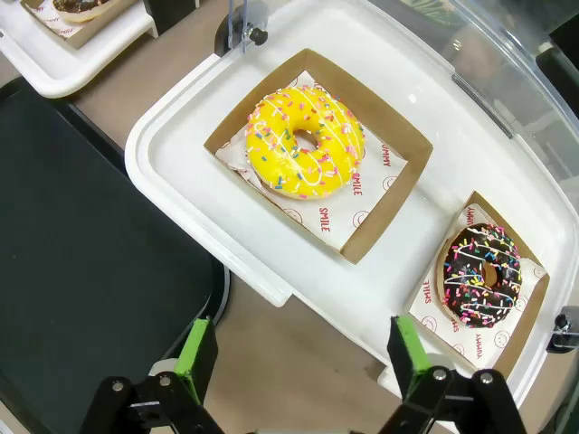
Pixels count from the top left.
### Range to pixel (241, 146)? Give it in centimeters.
approx. 24.8 cm

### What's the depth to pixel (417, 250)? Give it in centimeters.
approx. 25.5 cm

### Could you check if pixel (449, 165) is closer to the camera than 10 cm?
no

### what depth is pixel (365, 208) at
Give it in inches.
approx. 9.8 in

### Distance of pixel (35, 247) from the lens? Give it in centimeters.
approx. 24.9 cm

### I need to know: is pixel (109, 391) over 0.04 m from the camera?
yes

